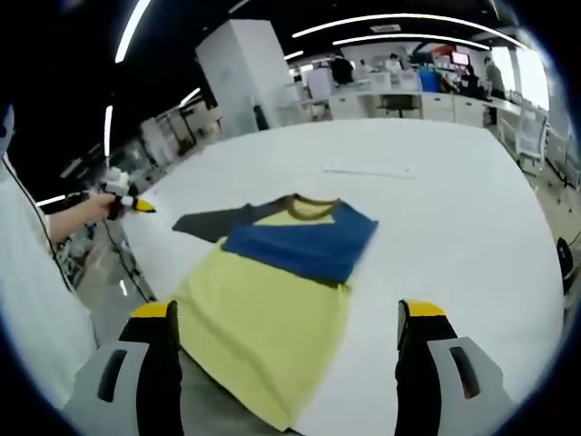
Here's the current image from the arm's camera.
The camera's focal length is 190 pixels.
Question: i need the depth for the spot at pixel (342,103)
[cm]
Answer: 200.9

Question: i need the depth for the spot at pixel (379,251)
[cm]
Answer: 30.7

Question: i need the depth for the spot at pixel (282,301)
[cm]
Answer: 29.6

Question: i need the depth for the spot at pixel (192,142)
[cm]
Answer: 559.1

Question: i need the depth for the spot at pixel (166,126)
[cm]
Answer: 484.5

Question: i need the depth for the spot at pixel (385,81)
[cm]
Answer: 158.3

